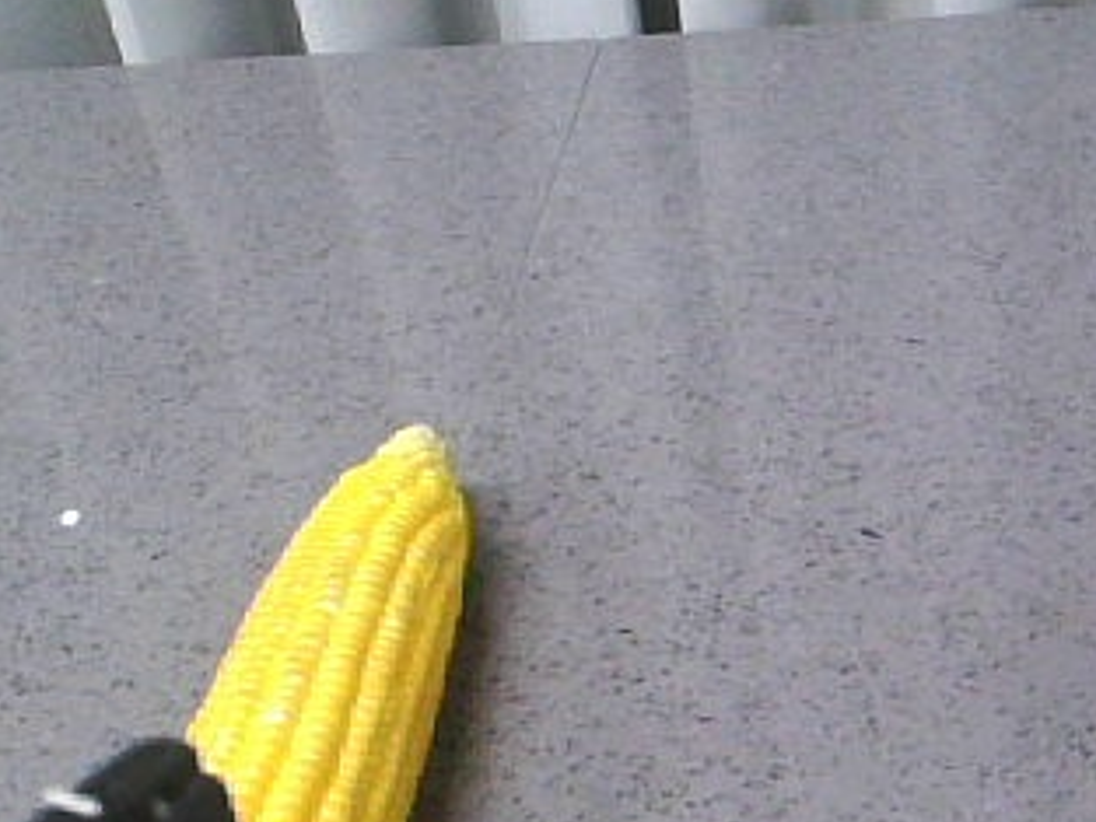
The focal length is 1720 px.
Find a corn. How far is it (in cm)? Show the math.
Position in the image: (313, 725)
Opposite edges: (208, 699), (423, 762)
Size in the image = sqrt((423 - 208)^2 + (762 - 699)^2) = 224 px
Actual size: about 4.7 cm
Depth = focal length * actual size / size in the image = 1720 * 4.7 / 224 = 36.1 cm
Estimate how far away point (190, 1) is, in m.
0.792
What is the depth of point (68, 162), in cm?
70.2
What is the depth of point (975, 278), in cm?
56.9
